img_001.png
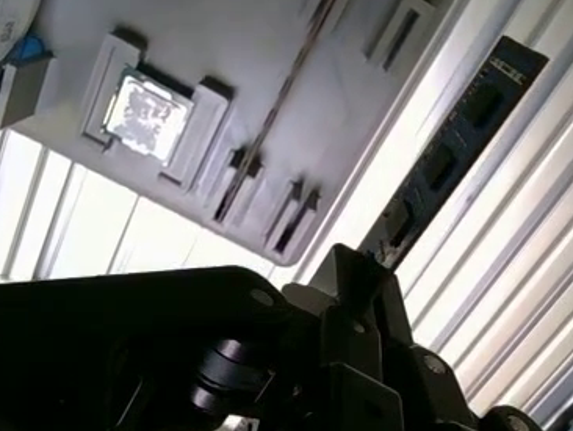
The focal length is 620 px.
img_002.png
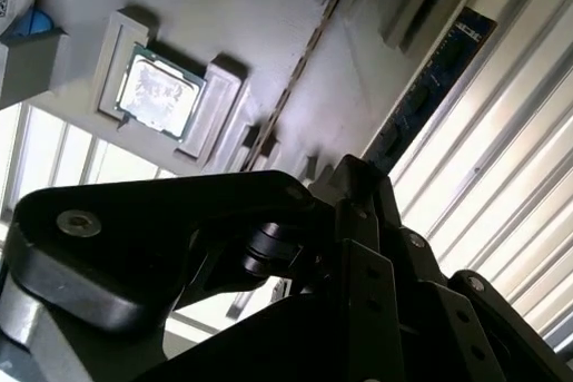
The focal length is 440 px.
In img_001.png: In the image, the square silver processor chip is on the left.
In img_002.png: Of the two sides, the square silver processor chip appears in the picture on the left.
